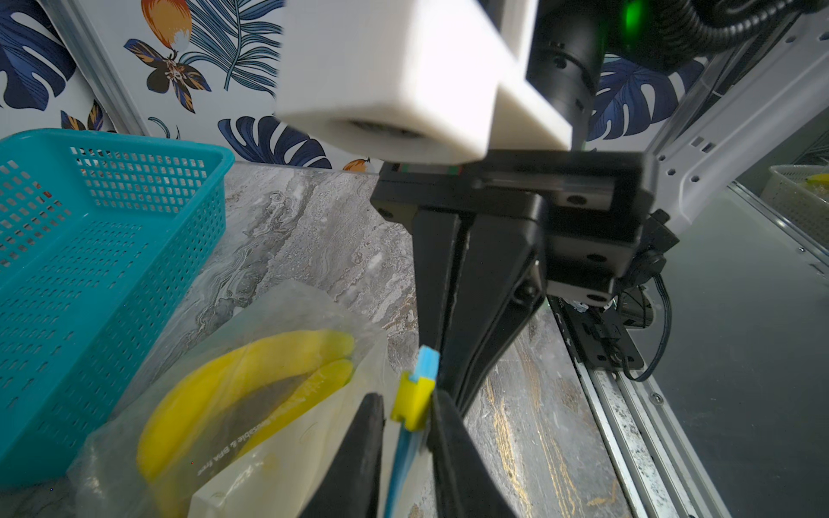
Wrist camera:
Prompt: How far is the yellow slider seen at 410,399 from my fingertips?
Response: About 0.9 cm.

